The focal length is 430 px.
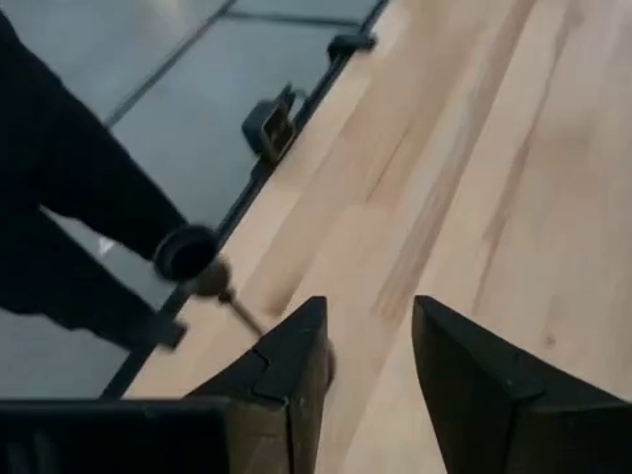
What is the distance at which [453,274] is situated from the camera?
34.6 centimetres

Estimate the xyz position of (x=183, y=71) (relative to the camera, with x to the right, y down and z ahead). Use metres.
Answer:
(-0.716, -0.895, 2.338)

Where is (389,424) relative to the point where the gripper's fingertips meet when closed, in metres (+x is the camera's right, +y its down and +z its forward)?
(0.038, 0.113, 0.189)

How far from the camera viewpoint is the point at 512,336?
307 millimetres

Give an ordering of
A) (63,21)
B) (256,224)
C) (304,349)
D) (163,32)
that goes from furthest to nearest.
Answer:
(63,21) → (163,32) → (256,224) → (304,349)

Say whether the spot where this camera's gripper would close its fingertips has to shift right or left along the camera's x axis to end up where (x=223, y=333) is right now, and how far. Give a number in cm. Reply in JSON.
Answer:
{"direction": "left", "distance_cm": 9.4}

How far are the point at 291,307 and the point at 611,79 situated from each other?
1.253ft

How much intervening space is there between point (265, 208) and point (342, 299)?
0.14 metres

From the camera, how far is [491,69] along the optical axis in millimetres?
463

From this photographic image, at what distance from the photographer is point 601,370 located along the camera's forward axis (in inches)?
10.98

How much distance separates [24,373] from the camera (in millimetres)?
1365

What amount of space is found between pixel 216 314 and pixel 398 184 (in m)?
0.21

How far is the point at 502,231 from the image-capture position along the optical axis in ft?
1.16

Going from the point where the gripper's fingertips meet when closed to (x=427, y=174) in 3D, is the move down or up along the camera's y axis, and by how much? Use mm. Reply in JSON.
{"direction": "up", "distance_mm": 79}

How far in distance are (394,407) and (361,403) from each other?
24 mm

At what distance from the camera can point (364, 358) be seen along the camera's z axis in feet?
1.08

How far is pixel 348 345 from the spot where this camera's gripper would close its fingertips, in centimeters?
23.9

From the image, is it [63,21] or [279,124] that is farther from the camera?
[63,21]

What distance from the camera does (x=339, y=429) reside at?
1.001 ft

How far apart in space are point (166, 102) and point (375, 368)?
2.21 meters

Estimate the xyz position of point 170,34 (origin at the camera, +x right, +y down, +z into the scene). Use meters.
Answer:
(-0.879, -1.222, 2.606)

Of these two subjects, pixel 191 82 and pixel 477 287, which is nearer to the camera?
pixel 477 287

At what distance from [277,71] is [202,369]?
197.7 cm

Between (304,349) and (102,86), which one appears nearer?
(304,349)

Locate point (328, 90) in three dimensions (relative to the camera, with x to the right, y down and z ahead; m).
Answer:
(0.015, -0.178, 0.520)

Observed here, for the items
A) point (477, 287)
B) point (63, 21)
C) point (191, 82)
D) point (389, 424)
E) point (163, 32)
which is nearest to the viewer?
point (389, 424)

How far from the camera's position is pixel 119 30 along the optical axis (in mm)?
2806
